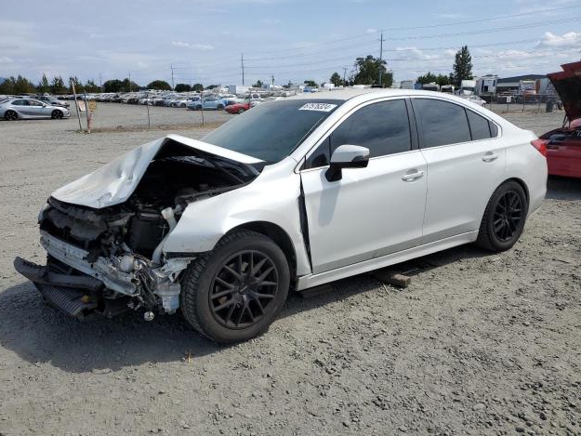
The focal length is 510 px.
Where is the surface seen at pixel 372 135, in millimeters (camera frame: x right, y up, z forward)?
(682, 689, 4238)

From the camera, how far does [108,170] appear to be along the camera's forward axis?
159 inches

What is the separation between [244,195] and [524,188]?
11.0ft

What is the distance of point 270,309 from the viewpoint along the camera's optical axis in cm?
368

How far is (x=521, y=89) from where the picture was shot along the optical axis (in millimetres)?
67319

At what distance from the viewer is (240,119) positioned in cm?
493

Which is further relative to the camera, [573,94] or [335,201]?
[573,94]

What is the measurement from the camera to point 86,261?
3.50 metres

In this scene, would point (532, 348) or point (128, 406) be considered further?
point (532, 348)

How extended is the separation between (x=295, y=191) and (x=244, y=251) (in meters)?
0.60

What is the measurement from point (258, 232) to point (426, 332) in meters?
1.44

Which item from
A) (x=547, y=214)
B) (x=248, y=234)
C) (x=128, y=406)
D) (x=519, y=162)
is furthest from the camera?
(x=547, y=214)

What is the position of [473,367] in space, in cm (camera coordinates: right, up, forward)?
(118, -96, 327)

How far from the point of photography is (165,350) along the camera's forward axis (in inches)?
140

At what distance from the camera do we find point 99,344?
363 cm

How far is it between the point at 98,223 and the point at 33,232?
340 centimetres

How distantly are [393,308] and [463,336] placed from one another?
645 millimetres

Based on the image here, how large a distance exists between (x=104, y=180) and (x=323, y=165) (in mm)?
1663

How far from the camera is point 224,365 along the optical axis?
3348 millimetres

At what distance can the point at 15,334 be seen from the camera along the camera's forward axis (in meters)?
3.78

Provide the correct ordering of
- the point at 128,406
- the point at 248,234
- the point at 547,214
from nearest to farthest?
the point at 128,406 < the point at 248,234 < the point at 547,214

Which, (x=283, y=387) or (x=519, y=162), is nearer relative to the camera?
(x=283, y=387)

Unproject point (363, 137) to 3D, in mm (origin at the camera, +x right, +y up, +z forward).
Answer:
(595, 663, 4171)
